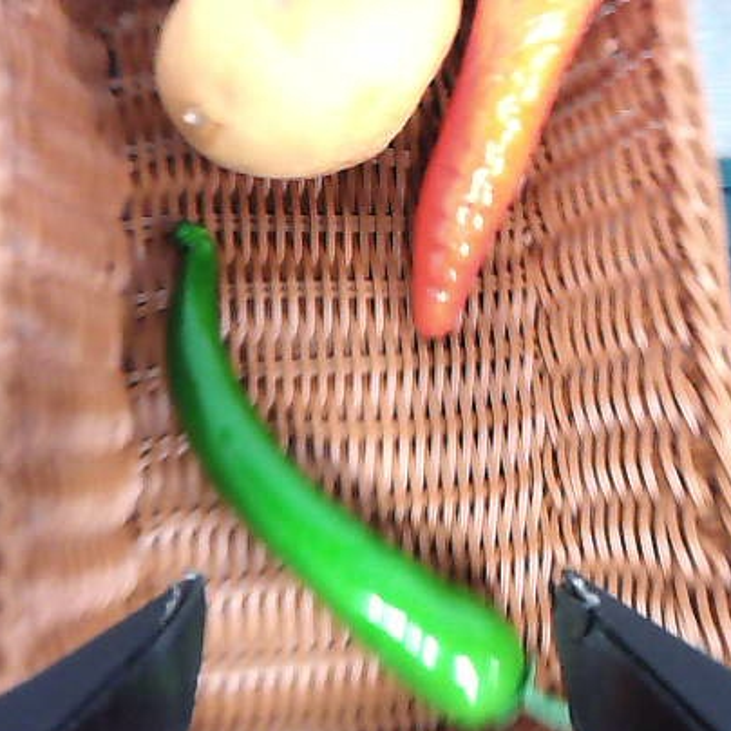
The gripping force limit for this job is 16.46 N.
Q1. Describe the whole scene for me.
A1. A brown woven basket is seen from above with a few pieces of produce in it. A long curved green pepper lies across the middle, with a pale yellow potato-like item and a tapered orange-red vegetable near the top. Two dark gripper fingers reach in from the bottom corners.

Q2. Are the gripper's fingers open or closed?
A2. Open

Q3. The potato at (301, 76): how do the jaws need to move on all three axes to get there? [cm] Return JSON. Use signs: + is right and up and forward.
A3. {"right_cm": -2.0, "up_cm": 8.3, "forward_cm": 10.6}

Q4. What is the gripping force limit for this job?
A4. 16.46 N

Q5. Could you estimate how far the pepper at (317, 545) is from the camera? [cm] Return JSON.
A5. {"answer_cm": 21.6}

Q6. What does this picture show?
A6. It shows a gripper's view into a wicker basket holding a few vegetables.

